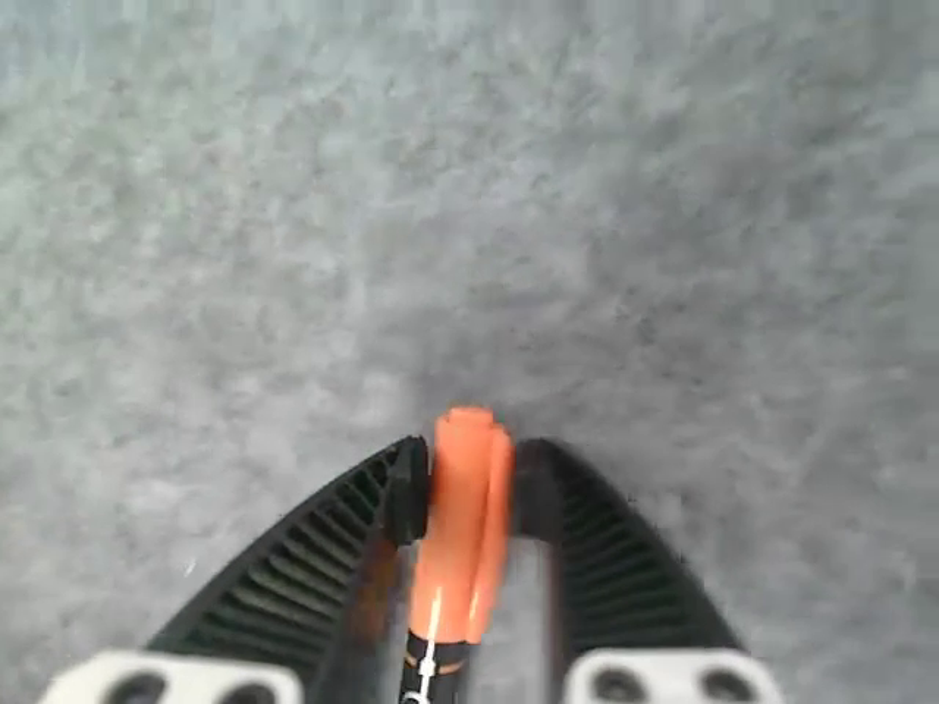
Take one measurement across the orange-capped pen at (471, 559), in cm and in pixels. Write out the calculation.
Real size ≈ 1.7 cm
Opposite edges: (418, 552), (502, 564)
Apparent size = √((502 - 418)² + (564 - 552)²) = 85 px
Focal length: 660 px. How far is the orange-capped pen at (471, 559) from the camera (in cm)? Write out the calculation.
Distance from the camera = focal length · real size / apparent size = 660 · 1.7 / 85 = 13.2 cm
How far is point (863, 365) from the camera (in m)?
0.13
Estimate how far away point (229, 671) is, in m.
0.07
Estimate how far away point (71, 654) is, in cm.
16.7
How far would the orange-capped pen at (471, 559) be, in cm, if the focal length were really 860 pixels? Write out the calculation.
Distance from the camera = focal length · real size / apparent size = 860 · 1.7 / 85 = 17.2 cm
